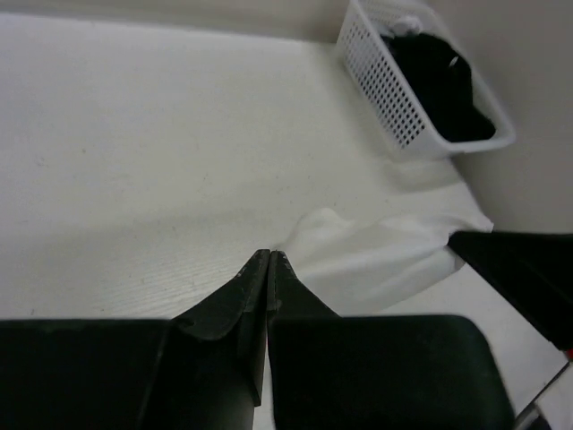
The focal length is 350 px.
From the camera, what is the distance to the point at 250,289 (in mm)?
98

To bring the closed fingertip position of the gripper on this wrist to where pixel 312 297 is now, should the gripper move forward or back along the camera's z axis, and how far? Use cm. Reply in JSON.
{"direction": "back", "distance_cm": 5.7}

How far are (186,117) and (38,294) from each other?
26.6 centimetres

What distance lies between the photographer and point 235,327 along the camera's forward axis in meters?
0.070

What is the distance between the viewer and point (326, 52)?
0.658 metres

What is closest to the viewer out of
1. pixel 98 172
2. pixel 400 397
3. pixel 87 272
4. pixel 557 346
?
pixel 400 397

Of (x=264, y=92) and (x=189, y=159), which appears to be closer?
(x=189, y=159)

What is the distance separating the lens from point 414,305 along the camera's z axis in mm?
492

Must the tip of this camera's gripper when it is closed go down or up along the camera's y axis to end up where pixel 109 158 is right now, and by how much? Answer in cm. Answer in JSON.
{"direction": "up", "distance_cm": 8.6}

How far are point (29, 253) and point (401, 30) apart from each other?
27.92 inches

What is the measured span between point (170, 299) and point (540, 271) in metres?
0.311

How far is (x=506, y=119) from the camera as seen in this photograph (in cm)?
64.0

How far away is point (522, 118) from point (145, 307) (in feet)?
2.269

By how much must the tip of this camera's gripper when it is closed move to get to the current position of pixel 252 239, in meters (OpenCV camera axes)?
(-0.029, 0.007, 0.274)

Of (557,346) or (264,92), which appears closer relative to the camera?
(557,346)

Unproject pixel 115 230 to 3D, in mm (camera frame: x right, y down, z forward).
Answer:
(-170, 11, 359)

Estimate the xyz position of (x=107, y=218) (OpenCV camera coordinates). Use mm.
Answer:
(-179, -2, 361)

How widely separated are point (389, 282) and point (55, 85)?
0.418 metres

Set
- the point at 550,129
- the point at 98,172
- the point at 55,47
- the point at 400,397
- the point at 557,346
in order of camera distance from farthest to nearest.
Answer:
the point at 550,129
the point at 55,47
the point at 98,172
the point at 557,346
the point at 400,397

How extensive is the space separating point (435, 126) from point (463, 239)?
1.335 ft

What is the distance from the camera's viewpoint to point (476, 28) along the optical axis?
661mm

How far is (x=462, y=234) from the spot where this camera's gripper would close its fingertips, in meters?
0.153

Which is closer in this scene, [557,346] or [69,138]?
[557,346]

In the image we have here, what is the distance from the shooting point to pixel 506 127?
0.634 meters

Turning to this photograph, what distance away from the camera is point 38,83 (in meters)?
0.388

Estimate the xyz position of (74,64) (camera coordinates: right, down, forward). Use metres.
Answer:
(-0.248, -0.188, 0.418)

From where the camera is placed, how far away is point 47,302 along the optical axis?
0.308 metres
